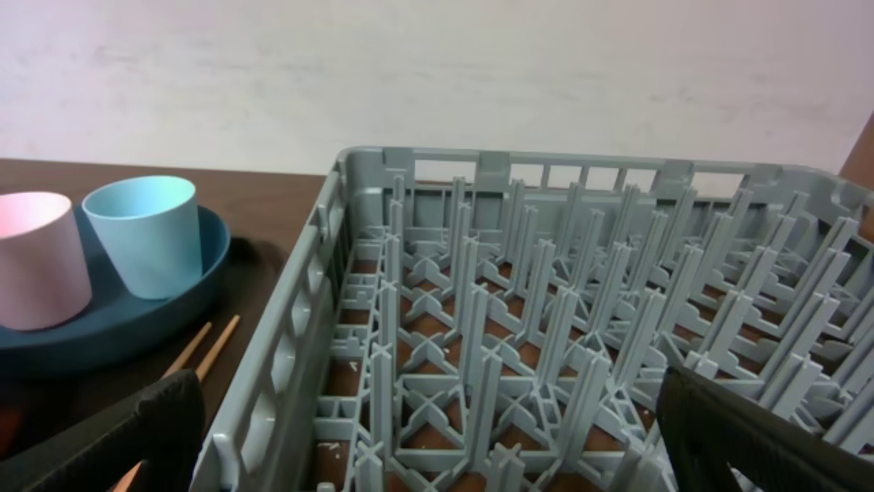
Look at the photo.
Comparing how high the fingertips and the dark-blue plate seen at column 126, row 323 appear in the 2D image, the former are lower.
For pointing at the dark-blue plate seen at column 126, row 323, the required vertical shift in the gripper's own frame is down.
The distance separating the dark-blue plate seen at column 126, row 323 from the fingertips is 26.9cm.
